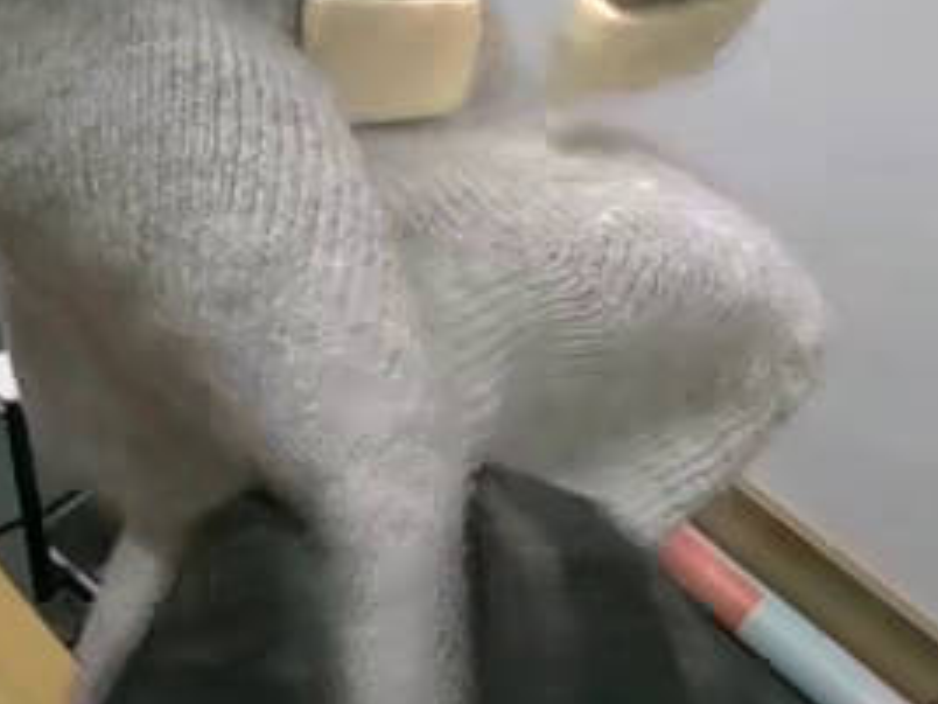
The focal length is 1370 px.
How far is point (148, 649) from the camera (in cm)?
7.8
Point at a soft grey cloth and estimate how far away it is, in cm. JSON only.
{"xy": [246, 292], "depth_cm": 9.3}
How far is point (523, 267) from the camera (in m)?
0.108
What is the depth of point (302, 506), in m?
0.087
